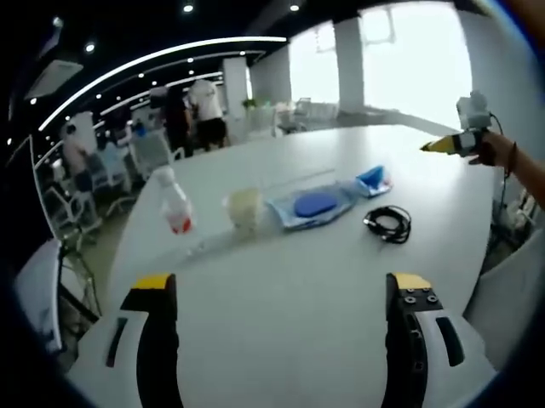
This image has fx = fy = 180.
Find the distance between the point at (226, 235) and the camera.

Roughly 37.0 cm from the viewpoint.

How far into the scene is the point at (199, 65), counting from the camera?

Estimated at 405.2 cm.

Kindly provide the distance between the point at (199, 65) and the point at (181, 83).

Looks like 101.2 cm.

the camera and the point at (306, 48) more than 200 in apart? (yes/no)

no

